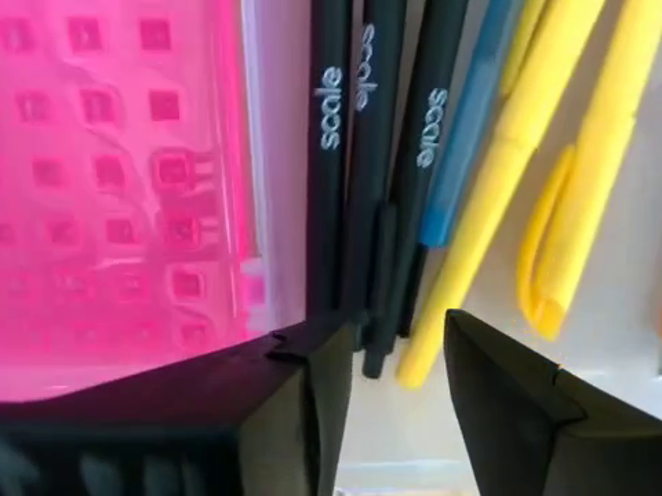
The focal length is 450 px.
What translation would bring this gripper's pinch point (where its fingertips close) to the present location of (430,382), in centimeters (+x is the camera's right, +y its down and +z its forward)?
(1.6, 1.8, 1.8)

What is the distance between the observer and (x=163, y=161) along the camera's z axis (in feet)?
0.40

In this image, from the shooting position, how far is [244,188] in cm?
12.1

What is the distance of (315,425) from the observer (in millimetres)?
81

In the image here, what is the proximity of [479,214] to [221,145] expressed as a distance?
0.225ft

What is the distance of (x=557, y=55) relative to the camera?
0.320ft

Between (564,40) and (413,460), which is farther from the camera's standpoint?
(413,460)

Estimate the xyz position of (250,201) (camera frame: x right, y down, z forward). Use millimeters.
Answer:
(-22, -12, 122)

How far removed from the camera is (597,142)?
0.339 ft

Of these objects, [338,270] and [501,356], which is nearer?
[501,356]

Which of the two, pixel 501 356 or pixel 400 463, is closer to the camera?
pixel 501 356

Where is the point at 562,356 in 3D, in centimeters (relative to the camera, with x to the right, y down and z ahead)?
(6.6, 3.1, 12.5)

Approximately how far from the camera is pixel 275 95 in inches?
4.48

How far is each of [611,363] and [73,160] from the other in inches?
6.31

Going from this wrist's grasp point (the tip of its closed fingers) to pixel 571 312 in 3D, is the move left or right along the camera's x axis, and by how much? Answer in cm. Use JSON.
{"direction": "right", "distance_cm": 5.4}

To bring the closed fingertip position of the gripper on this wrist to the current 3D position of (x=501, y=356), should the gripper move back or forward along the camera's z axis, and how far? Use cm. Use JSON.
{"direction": "back", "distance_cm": 3.1}

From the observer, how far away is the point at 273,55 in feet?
0.36

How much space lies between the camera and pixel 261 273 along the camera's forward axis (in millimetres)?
127

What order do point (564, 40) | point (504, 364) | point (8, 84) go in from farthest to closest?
point (8, 84), point (564, 40), point (504, 364)

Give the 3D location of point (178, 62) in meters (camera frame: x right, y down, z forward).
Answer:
(-0.038, -0.047, 0.114)

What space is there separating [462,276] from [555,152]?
0.127 ft

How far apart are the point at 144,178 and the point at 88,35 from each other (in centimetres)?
3.7

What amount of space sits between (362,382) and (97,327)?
8.1 cm

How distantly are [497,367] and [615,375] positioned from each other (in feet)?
0.25

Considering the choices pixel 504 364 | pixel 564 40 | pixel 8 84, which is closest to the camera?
pixel 504 364

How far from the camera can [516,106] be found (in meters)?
0.10

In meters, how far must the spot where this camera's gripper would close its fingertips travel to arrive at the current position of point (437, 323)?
0.02
